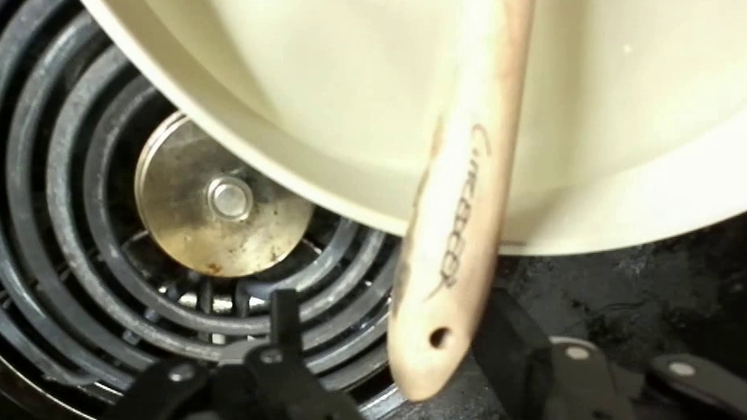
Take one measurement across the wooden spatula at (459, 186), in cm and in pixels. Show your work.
Actual span: about 2.1 cm
Edges: (422, 178), (506, 197)
Span in pixels = sqrt((506 - 422)^2 + (197 - 178)^2) = 86 px
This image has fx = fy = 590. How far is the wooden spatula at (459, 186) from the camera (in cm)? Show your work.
Depth = focal length * actual span / span in pixels = 590 * 2.1 / 86 = 14.4 cm
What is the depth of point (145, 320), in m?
0.213
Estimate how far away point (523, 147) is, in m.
0.191
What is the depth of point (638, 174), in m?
0.186
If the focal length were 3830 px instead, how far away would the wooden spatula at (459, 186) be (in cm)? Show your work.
Depth = focal length * actual span / span in pixels = 3830 * 2.1 / 86 = 93.5 cm
